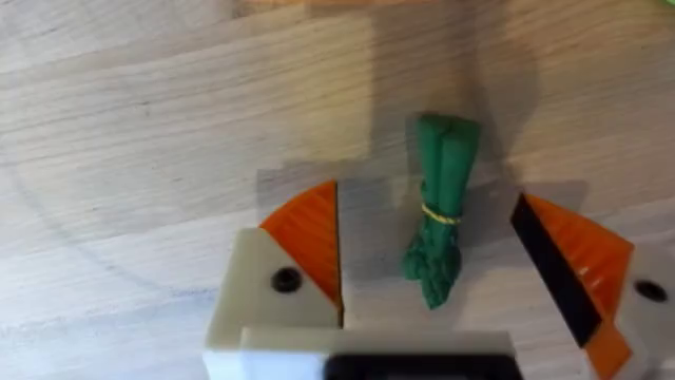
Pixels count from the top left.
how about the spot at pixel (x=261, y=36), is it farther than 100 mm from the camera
Yes
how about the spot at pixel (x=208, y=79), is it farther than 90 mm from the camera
Yes
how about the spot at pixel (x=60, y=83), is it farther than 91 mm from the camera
Yes
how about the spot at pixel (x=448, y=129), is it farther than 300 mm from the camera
No
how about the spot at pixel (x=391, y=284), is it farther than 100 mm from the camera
Yes
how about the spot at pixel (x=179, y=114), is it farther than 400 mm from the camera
No
